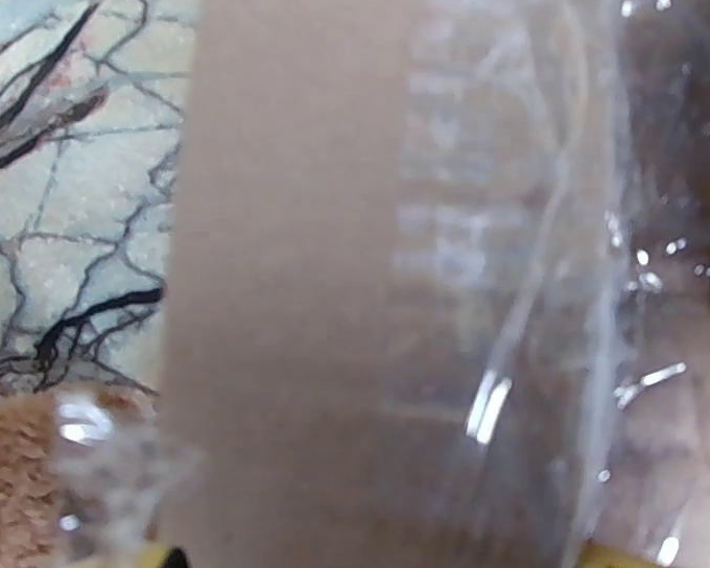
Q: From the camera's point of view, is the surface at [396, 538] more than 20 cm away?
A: No
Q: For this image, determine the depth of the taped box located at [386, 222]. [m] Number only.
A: 0.099
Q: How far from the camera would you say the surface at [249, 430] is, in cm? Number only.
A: 10.4
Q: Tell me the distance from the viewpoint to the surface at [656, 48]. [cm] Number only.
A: 10.0
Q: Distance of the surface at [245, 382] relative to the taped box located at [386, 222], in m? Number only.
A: 0.032
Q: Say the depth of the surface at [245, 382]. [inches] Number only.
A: 4.1
